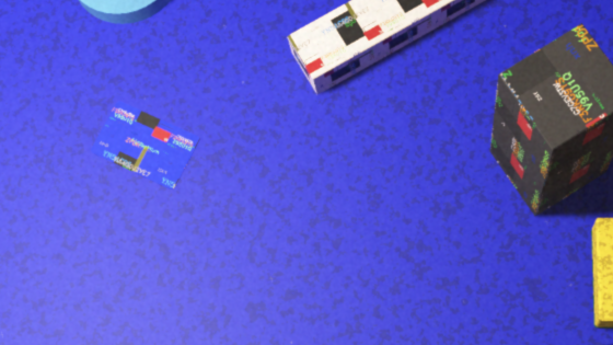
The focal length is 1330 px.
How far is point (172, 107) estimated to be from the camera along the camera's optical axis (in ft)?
3.93

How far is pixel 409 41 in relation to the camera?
46.75 inches

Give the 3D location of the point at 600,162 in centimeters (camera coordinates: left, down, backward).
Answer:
(-24.0, -0.8, -108.9)

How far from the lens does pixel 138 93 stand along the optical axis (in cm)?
120.4

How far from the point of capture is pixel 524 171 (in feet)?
3.52

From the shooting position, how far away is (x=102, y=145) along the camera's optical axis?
46.97 inches

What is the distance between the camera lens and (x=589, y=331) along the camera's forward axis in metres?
1.10

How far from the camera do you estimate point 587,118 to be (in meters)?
0.95

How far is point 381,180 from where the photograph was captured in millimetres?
1159

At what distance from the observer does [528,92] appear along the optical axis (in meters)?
0.96
